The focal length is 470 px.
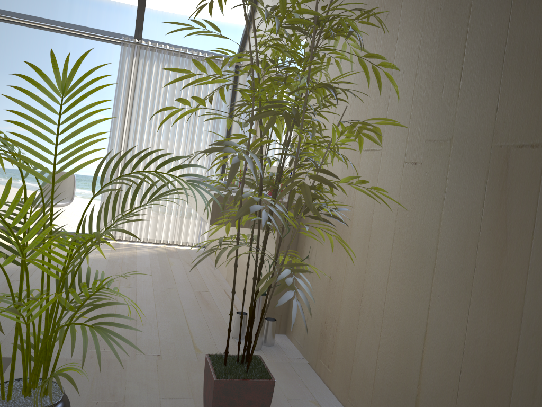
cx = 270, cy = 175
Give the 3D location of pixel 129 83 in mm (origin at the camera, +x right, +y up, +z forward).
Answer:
(-1452, 936, 4804)

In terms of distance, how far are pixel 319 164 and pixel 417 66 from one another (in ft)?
1.99

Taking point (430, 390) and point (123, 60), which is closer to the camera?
point (430, 390)

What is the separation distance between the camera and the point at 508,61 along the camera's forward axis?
4.33ft

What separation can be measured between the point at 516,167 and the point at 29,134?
1483 cm

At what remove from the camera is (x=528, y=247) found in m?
1.17

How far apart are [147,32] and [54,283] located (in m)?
13.0

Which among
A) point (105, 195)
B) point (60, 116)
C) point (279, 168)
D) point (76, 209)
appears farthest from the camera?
point (76, 209)

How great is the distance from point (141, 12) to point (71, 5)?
11.0 m

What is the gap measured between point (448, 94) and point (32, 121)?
1.26 metres

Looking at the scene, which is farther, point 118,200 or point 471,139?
point 118,200

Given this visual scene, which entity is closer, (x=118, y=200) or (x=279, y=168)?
(x=279, y=168)

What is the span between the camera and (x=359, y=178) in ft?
6.90

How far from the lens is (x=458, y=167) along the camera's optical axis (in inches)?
57.8

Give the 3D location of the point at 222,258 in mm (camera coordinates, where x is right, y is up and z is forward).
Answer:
(-425, -732, 4113)

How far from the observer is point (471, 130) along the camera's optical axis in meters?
1.43

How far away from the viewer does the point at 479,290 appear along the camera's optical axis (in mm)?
1316

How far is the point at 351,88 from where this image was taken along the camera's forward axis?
7.58 feet

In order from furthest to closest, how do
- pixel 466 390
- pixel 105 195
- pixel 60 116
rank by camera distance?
pixel 105 195 > pixel 466 390 > pixel 60 116

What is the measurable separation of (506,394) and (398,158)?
0.89 m

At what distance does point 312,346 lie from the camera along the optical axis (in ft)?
7.76

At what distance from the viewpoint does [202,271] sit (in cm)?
407

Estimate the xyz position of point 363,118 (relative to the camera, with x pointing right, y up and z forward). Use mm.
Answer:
(423, 259, 2136)
